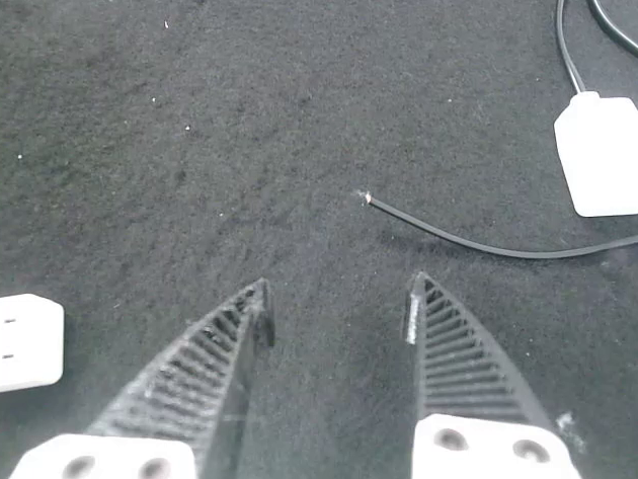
Question: What's the distance from my viewpoint to the surface at (146, 258)?
A. 18.3 centimeters
B. 32.8 centimeters
C. 10.2 centimeters
Answer: A.

Question: Range to the surface at (392, 187)?
A. 19.8 centimeters
B. 33.4 centimeters
Answer: A.

Question: What's the distance to the surface at (141, 470) from the camera position?
A. 7.3 centimeters
B. 12.7 centimeters
C. 4.1 centimeters
Answer: A.

Question: Can you tell me which is farther away, the surface at (527, 447) or the surface at (548, 159)?
A. the surface at (548, 159)
B. the surface at (527, 447)
Answer: A.

Question: At what distance from the camera does the surface at (296, 160) appear?
A. 5.7 centimeters
B. 20.1 centimeters
C. 10.7 centimeters
Answer: B.

Question: Straight-line distance, the surface at (141, 470) to the surface at (146, 258)?
A. 6.0 centimeters
B. 2.9 centimeters
C. 12.2 centimeters
D. 24.8 centimeters
Answer: C.

Question: what is distance of the surface at (496, 445) to the camera
A. 3.2 centimeters
B. 7.6 centimeters
C. 4.9 centimeters
Answer: B.

